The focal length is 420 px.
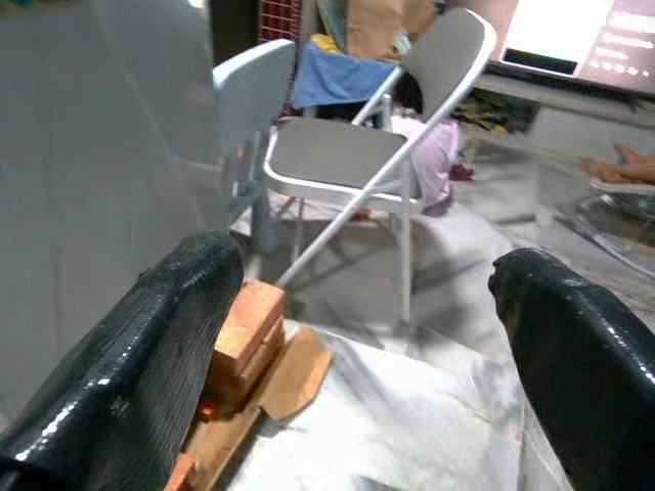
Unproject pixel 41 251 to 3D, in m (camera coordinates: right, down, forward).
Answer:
(-0.256, 0.008, 0.368)

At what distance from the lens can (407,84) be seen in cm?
118.2

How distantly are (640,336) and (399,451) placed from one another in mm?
907

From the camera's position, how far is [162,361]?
2.46 inches

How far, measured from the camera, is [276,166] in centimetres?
91.4

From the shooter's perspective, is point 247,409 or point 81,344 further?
point 247,409

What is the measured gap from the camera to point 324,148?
3.306 feet

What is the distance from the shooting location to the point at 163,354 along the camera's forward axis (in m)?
0.063

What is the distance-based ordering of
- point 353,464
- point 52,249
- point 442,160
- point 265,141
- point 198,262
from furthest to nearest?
point 442,160
point 265,141
point 353,464
point 52,249
point 198,262

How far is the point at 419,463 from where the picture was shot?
84.5 centimetres

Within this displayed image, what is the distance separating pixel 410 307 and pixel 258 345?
49.6 centimetres

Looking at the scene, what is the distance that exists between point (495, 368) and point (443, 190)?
0.657 meters

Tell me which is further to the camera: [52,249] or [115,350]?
[52,249]

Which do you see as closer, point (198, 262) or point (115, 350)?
point (115, 350)

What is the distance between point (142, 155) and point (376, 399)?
0.733m

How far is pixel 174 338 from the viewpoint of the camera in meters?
0.066

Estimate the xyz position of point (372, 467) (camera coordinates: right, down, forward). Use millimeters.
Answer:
(92, 458, 829)

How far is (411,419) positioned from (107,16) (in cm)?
89.9

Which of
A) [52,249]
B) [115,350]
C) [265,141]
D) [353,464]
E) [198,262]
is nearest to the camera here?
[115,350]

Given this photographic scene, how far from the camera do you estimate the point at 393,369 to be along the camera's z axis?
3.305 ft

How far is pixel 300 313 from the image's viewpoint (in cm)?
111.7

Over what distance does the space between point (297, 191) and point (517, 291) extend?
32.24 inches

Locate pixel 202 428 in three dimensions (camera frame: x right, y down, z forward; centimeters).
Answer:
(-25.4, 38.0, 83.7)
